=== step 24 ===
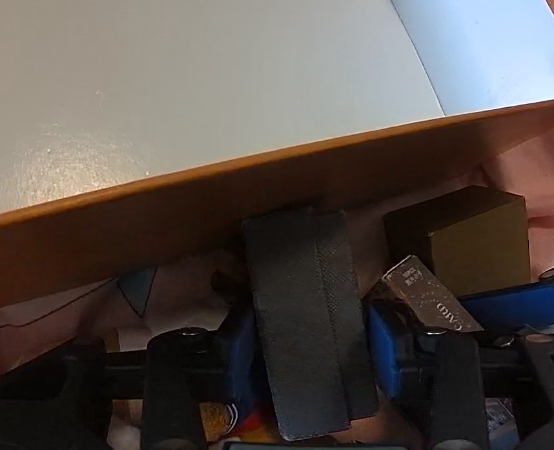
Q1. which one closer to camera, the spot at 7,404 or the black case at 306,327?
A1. The spot at 7,404

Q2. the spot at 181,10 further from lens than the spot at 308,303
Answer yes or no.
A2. Yes

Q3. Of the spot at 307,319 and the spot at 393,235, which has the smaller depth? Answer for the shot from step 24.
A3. The spot at 307,319

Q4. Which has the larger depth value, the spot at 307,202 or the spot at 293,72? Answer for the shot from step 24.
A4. The spot at 293,72

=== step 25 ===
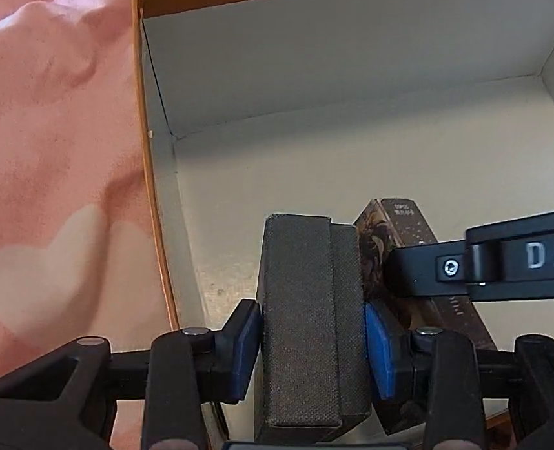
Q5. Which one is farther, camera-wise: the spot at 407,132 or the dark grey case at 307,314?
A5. The spot at 407,132

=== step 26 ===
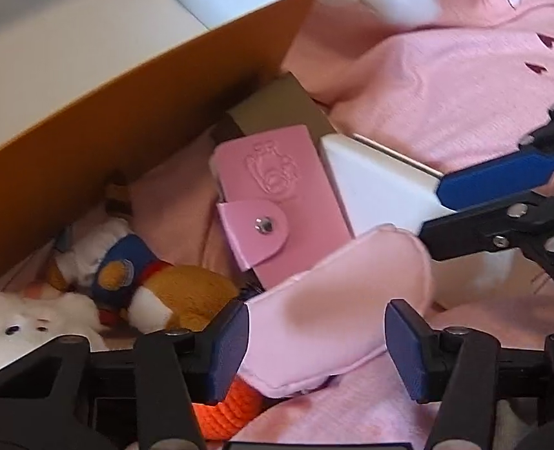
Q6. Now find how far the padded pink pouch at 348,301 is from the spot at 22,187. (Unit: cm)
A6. 16.3 cm

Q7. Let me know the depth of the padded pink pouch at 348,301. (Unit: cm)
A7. 17.9 cm

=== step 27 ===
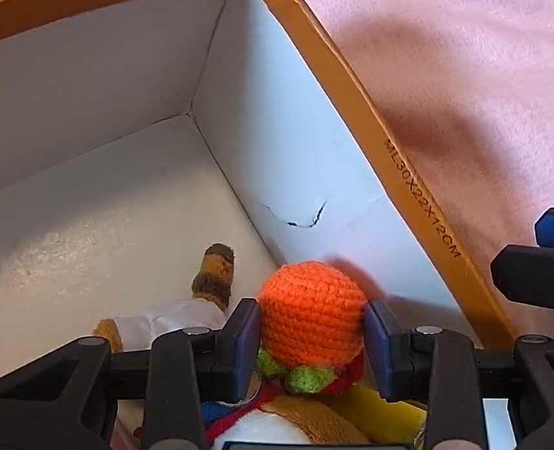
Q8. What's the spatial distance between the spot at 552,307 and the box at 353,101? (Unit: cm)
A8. 8.5 cm

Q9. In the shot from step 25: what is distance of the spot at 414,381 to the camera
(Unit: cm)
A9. 9.7 cm

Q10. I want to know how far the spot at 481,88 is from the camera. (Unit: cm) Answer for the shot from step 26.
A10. 28.3 cm

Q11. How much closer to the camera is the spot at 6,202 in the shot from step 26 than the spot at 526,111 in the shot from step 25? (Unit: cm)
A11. 10.1 cm

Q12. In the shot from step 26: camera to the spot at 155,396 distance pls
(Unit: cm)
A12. 7.7 cm

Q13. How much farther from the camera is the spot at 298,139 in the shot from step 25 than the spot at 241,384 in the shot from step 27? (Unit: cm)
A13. 19.5 cm

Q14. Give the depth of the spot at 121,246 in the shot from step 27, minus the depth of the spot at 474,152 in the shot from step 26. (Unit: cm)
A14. -6.7 cm

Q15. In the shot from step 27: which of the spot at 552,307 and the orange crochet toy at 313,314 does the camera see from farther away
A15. The orange crochet toy at 313,314

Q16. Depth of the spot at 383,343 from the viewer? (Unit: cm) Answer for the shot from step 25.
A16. 11.4 cm

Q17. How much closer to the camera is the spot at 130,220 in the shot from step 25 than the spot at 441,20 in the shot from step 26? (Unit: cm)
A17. 9.4 cm

